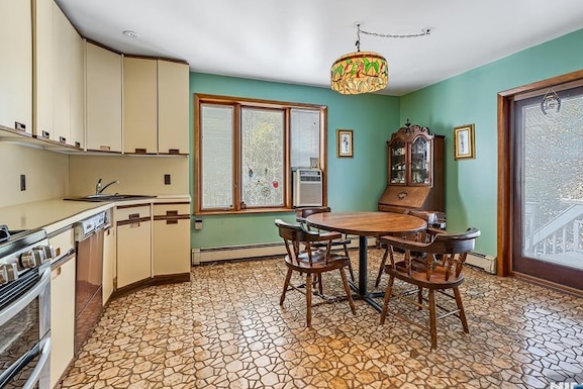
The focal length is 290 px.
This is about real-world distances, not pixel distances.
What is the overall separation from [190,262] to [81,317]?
1.60 meters

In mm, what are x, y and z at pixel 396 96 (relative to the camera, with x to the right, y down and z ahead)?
(1778, -1667, 4883)

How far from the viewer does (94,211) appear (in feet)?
6.66

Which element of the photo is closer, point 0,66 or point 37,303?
point 37,303

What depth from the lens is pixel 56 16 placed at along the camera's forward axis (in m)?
2.10

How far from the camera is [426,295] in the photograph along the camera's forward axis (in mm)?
2770

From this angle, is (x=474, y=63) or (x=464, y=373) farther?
(x=474, y=63)

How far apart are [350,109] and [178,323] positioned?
3.76 meters

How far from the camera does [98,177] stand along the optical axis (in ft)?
10.4

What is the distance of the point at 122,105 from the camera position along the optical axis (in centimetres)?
301

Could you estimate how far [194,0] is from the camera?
220 cm

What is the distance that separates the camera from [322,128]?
14.7 feet

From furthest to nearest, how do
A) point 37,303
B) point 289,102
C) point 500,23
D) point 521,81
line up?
point 289,102 > point 521,81 > point 500,23 > point 37,303

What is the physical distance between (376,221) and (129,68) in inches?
118

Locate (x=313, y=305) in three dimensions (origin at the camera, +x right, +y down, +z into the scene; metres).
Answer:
(0.18, 0.91, 2.42)

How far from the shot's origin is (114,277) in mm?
2706

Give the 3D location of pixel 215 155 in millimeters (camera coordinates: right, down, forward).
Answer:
(-1043, -546, 3949)

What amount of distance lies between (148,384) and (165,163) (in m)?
2.40

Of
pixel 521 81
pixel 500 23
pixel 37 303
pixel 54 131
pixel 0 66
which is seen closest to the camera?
pixel 37 303

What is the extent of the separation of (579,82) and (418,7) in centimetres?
181

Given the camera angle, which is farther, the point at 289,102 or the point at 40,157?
the point at 289,102

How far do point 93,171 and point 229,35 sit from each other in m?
2.08

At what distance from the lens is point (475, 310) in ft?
8.25
